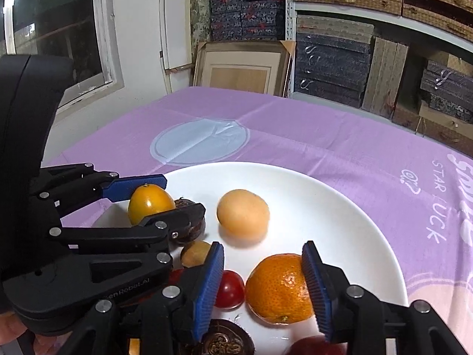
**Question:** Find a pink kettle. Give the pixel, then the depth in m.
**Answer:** This image doesn't seem to have a pink kettle in it.

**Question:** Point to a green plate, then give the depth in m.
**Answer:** I can't see the green plate here.

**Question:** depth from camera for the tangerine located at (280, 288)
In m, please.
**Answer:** It's 0.118 metres away.

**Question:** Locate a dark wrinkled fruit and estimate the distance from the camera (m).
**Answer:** (224, 350), 0.108 metres

